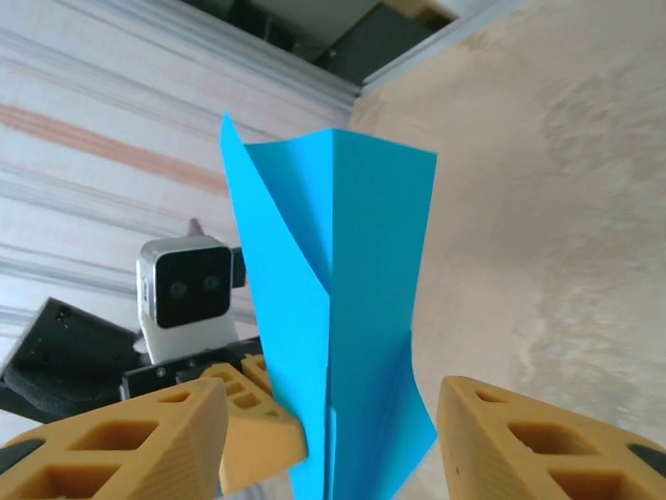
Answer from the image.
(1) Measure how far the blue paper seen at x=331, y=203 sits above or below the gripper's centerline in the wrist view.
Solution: Up: 23 mm.
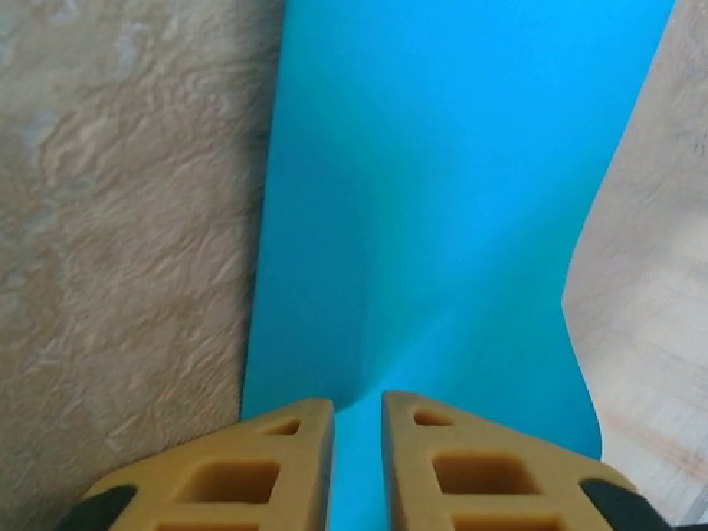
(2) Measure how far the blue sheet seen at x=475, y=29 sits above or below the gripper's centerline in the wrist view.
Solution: Up: 59 mm.
